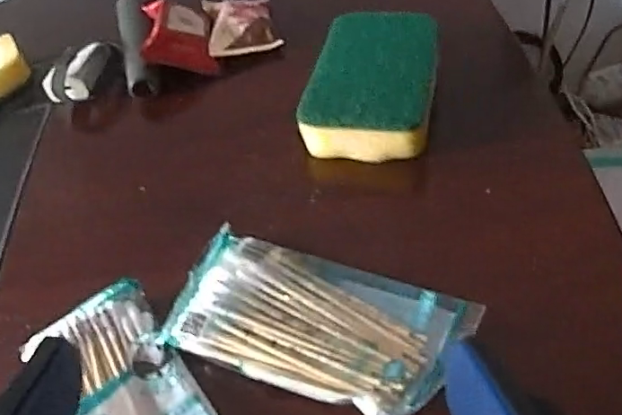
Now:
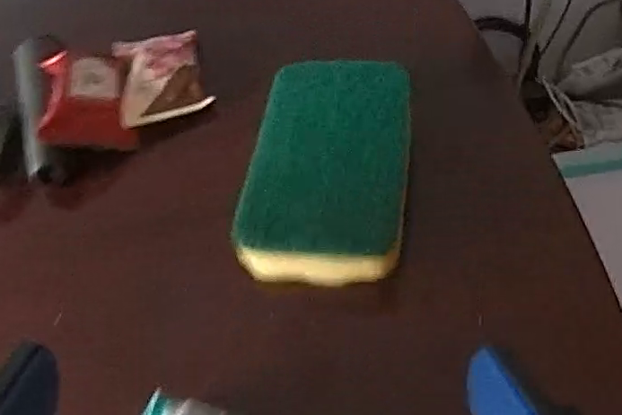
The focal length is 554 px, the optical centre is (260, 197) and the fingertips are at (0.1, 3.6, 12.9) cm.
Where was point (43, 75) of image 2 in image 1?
[144, 16]
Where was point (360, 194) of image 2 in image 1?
[397, 93]
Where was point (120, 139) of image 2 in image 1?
[206, 65]
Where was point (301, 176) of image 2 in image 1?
[351, 80]
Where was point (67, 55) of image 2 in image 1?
[165, 2]
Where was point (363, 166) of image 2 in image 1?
[399, 77]
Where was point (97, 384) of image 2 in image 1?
[171, 234]
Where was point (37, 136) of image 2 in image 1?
[137, 57]
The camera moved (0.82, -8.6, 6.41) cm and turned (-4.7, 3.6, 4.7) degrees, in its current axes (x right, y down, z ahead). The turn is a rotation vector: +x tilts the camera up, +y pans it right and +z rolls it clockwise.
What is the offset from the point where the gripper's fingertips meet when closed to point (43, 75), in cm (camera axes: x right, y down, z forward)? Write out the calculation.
In image 1: (144, 16)
Lens distortion: noticeable, but triangulation still works here
With the camera's turn undone = (144, 16) rotated by (4.7, -3.6, -4.7) degrees = (86, -27)
Parallax in y = -27 - 75 = -102 px
Pixels from centre = -27 - 197 = -224 px
Depth = (focal length × move down - pixels from centre × move ahead) / parallax = (554 × (-8.6) - (-224) × 6.41) / (-102) = (-4764.4 - (-1435.84)) / (-102) = -3328.56 / (-102) = 32.6 cm
Right of the camera ≈ -13.7 cm
Down from the camera ≈ -7.7 cm
From the fingertips = (right, down, depth) - fingertips = (-13.7, -7.7, 32.6) - (0.1, 3.6, 12.9) = (-13.8, -11.3, 19.7) cm
Would the fingertips close on that exact spot? no
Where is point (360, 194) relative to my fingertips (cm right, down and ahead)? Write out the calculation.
In image 1: (397, 93)
Lens distortion: small
With the camera's turn undone = (397, 93) rotated by (4.7, -3.6, -4.7) degrees = (352, 37)
Parallax in y = 37 - 194 = -157 px
Pixels from centre = 37 - 197 = -160 px
Depth = (focal length × move down - pixels from centre × move ahead) / parallax = (554 × (-8.6) - (-160) × 6.41) / (-157) = (-4764.4 - (-1025.6)) / (-157) = -3738.8 / (-157) = 23.8 cm
Right of the camera = (x - centre x) × depth / focal length = (360 - 260) × 23.8 / 554 = 4.3 cm
Down from the camera = (y - centre y) × depth / focal length = (194 - 197) × 23.8 / 554 = -0.1 cm
From the fingertips = (right, down, depth) - fingertips = (4.3, -0.1, 23.8) - (0.1, 3.6, 12.9) = (4.2, -3.7, 10.9) cm
Would the fingertips close on that exact spot? no
